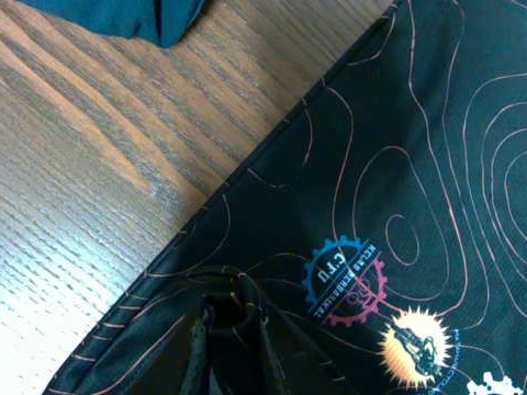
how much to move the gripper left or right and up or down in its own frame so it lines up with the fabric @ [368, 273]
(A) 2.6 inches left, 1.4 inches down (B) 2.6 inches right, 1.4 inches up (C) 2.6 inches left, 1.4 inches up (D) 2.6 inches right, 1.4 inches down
(D)
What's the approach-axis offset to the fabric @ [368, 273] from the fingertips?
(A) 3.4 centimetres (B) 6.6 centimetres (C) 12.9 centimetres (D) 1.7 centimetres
(B)
